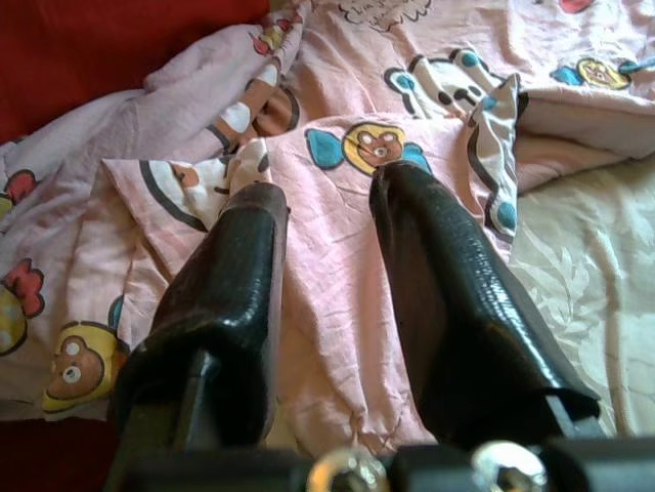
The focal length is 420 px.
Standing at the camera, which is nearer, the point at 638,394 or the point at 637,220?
the point at 638,394

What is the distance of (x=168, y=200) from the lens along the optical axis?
387 mm

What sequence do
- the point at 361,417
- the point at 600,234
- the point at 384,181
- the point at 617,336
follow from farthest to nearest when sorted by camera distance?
the point at 600,234, the point at 617,336, the point at 361,417, the point at 384,181

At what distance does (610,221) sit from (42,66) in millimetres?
625

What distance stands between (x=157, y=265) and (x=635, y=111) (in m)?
0.53

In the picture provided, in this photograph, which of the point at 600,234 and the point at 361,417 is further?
the point at 600,234

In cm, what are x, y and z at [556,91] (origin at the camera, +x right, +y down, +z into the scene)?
(25.9, -16.8, 45.1)

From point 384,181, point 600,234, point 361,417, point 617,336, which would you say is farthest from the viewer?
point 600,234

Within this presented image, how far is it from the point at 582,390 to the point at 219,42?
61.3 centimetres

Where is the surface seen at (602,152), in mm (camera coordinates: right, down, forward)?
(332, -108, 483)

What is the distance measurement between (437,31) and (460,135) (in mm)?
286

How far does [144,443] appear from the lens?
0.06 meters

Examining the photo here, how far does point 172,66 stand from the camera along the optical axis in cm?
50.3

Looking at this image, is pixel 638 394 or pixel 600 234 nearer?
pixel 638 394

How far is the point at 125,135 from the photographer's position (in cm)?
43.6

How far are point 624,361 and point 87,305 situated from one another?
18.50 inches

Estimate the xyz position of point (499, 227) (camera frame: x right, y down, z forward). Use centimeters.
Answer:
(18.0, -1.6, 41.8)

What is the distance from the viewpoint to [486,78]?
58.2cm

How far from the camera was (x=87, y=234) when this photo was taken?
0.38 meters

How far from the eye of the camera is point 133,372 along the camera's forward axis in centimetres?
6.9

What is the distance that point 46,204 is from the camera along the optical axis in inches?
16.04

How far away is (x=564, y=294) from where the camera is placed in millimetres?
394

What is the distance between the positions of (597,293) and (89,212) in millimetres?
494
